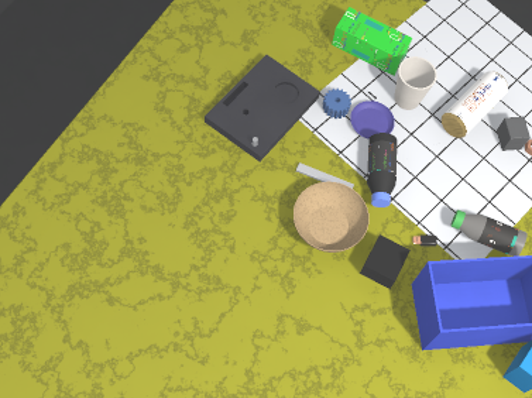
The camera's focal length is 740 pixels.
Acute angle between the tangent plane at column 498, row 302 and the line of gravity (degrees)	90
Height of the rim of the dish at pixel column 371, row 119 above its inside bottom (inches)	0.3
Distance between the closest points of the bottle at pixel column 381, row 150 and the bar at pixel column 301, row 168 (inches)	0.9
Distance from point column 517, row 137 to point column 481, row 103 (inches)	3.3
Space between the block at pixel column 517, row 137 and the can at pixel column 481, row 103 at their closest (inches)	1.2
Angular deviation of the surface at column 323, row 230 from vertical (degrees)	90
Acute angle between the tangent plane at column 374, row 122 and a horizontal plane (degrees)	0
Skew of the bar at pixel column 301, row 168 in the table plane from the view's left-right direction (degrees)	22
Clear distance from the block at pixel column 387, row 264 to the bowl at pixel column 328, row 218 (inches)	0.8
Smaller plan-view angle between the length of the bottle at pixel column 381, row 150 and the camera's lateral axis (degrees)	85
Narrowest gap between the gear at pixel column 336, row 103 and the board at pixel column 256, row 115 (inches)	0.4
